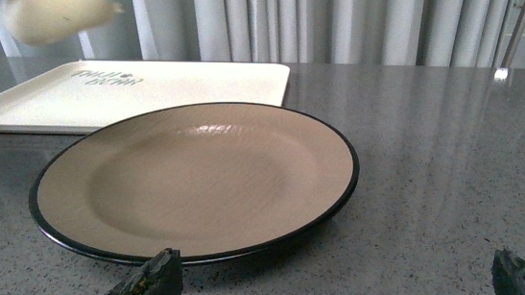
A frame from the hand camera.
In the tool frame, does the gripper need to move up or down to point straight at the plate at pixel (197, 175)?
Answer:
It's down.
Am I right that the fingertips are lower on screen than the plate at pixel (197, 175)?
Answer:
Yes.
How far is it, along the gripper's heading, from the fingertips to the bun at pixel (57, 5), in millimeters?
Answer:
213 millimeters in the pointing direction.
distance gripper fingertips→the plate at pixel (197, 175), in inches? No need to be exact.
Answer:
Distance is 9 inches.
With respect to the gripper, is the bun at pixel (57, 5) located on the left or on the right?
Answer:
Confirmed: left.
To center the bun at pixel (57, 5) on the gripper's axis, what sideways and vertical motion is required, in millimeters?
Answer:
Move the gripper 177 millimeters to the left and 40 millimeters up.
